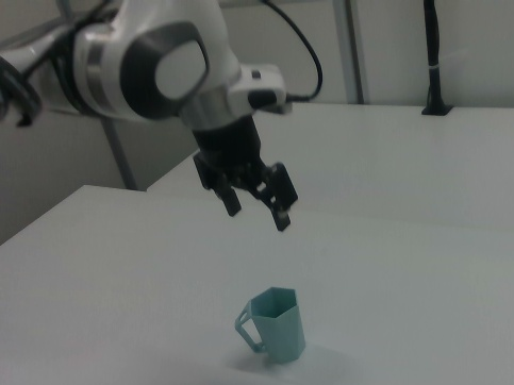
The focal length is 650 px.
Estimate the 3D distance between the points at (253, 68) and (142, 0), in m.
0.167
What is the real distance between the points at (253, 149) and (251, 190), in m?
0.056
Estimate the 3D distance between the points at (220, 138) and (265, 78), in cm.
8.8
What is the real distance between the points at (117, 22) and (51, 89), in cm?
10.2
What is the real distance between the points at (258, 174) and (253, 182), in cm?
1.7
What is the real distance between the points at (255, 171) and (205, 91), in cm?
12.3
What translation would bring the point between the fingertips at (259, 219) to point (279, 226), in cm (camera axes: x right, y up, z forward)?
3.2, -1.1, -4.0
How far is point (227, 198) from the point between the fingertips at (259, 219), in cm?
5.3
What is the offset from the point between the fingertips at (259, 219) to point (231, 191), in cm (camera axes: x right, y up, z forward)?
-3.9, 3.9, 0.4
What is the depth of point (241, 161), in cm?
78.8
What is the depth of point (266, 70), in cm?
77.0
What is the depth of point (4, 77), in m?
0.614
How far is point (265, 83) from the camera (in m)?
0.743
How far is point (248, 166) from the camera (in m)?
0.800
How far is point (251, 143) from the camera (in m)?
0.788
